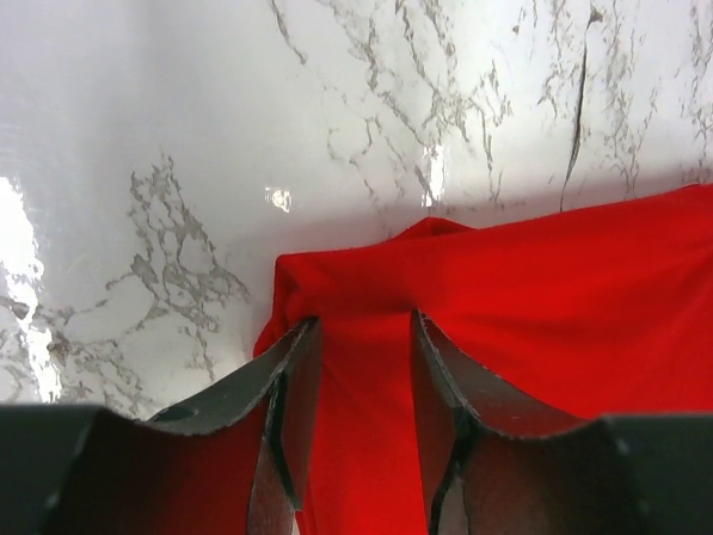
[request] Which is closest to the camera between the spot at (509, 317) and the spot at (25, 265)? Reply in plain English.
[reply] The spot at (25, 265) is closer.
[request] What's the camera depth reading for the spot at (536, 395)? I need it in cm. A rough figure will do. Reply in plain English.
[reply] 19 centimeters, roughly.
[request] Which is nearest the camera out of the spot at (452, 163) and the spot at (473, 450)? Reply in plain English.
[reply] The nearer one is the spot at (473, 450).
[request] Estimate the camera's range to the spot at (200, 66). I need it in cm. A rough figure will do. Reply in plain English.
[reply] Roughly 12 centimeters from the viewpoint.
[request] What distance separates the spot at (67, 379) from the camera? I need it in cm. A rough figure will do. Reply in plain English.
[reply] The camera is 13 centimeters from the spot at (67, 379).
[request] I'm wondering how far the spot at (509, 317) is from the spot at (536, 395). I need it in cm. A rough figure will do. Reply in plain English.
[reply] My estimate is 4 centimeters.
